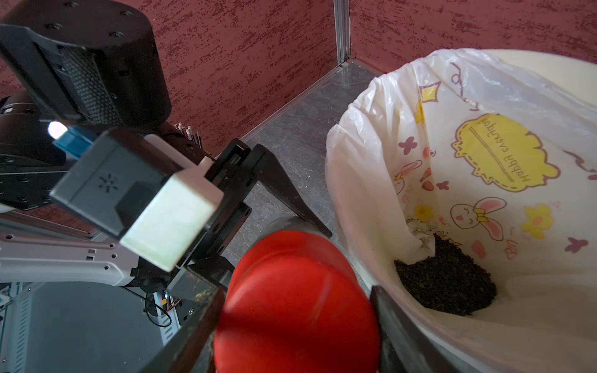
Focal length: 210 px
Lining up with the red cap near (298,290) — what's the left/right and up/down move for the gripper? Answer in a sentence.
The end effector points straight at the red cap near (298,290) after shifting 0.0 inches right and 0.9 inches up.
